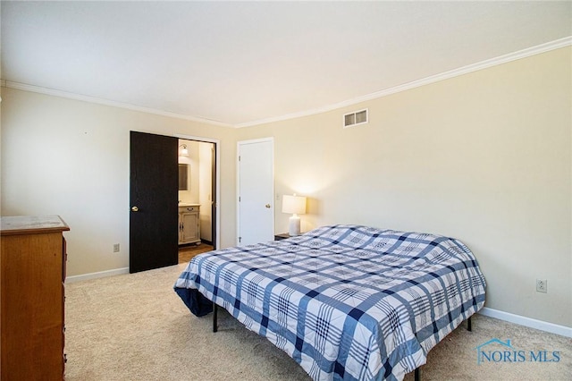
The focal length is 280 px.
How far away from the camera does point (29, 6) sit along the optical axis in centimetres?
183

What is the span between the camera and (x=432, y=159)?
299cm

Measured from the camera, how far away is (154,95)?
140 inches

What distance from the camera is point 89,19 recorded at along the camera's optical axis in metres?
1.96

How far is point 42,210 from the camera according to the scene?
3.33 meters

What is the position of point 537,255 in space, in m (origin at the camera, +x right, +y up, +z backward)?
(2.13, -0.55, -2.40)

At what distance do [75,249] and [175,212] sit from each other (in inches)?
51.6

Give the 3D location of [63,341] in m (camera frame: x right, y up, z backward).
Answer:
(-1.06, -0.71, -1.34)

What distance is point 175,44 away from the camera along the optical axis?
231 centimetres

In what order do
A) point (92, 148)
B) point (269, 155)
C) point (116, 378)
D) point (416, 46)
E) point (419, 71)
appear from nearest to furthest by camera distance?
point (116, 378)
point (416, 46)
point (419, 71)
point (92, 148)
point (269, 155)

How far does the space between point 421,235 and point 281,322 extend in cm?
174

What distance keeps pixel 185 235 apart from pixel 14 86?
3.45 metres

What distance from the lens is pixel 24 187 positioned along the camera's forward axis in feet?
10.5

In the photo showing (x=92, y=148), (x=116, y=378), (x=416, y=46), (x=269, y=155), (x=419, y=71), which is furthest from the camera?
(x=269, y=155)

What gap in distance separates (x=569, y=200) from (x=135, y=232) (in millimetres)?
4739

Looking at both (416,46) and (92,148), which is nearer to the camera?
(416,46)

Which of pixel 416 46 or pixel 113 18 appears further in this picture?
pixel 416 46

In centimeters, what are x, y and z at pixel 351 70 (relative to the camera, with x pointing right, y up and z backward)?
(65, 119, -279)

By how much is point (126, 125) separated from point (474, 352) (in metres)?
4.57

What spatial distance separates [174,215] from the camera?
4379mm

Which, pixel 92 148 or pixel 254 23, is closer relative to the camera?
pixel 254 23

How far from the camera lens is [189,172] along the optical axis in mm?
6039

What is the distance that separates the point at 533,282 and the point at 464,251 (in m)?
0.55
